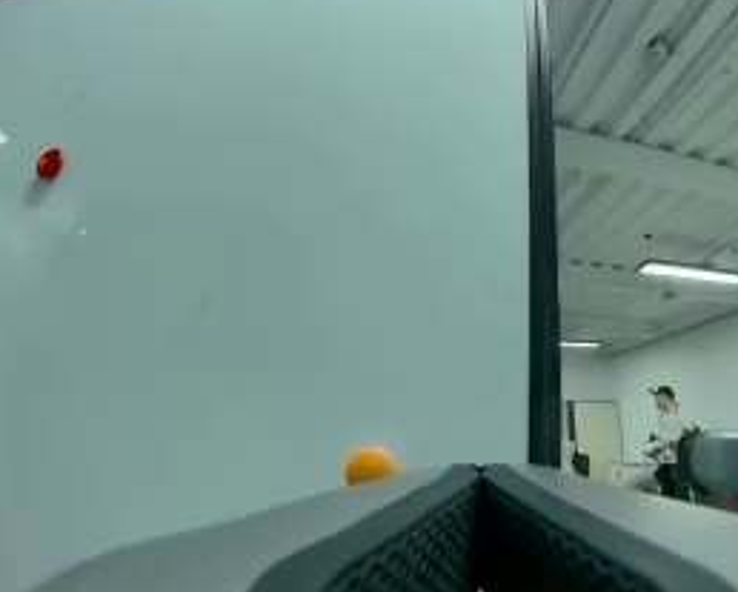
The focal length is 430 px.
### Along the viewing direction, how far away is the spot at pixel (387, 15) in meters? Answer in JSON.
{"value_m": 0.341}

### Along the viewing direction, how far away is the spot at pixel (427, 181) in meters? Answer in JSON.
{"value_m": 0.294}

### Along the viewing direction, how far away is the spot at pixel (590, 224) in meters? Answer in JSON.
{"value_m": 3.045}

